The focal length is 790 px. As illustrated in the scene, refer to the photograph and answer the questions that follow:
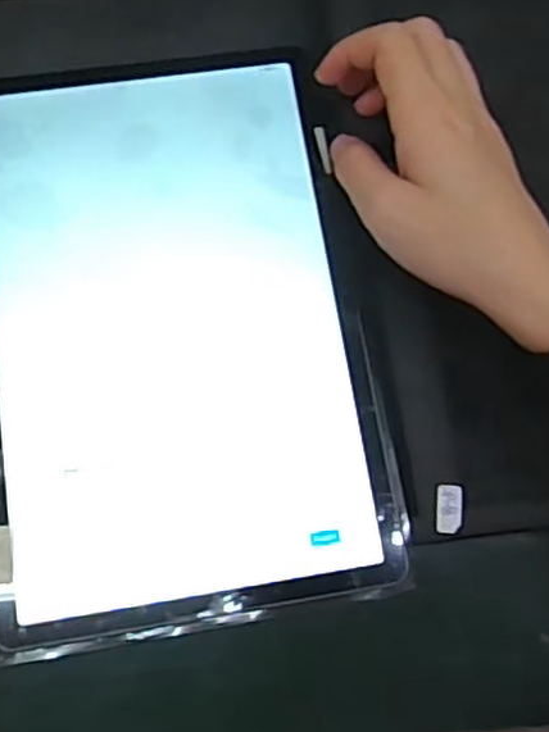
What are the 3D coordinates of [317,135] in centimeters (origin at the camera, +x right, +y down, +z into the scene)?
(2.0, -10.7, 36.9)

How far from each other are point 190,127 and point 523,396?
0.633ft

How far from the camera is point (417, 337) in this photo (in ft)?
1.12

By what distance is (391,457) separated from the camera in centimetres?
33.4

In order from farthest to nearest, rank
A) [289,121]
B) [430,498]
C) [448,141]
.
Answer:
[289,121] > [430,498] > [448,141]

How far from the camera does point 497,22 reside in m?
0.39

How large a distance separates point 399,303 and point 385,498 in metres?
0.08

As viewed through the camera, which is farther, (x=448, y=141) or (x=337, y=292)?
(x=337, y=292)

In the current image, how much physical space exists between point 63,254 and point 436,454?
0.612 feet

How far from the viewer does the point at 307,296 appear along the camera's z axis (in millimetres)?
351

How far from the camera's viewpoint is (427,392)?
34.0cm

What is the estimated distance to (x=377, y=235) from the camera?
30.7 centimetres

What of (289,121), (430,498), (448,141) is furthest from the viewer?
(289,121)

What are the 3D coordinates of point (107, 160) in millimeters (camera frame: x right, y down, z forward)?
(-76, -93, 364)

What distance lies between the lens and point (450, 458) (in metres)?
0.34

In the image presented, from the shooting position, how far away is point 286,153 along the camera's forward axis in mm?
366

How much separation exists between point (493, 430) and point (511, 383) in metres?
0.02

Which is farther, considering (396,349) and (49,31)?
(49,31)

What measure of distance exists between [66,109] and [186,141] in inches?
2.28

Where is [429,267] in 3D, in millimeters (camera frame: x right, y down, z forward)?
(59, -37, 299)

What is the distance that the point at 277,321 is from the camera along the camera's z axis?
350mm

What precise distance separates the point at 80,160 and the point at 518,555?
10.55 inches

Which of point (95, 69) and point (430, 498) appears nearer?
point (430, 498)
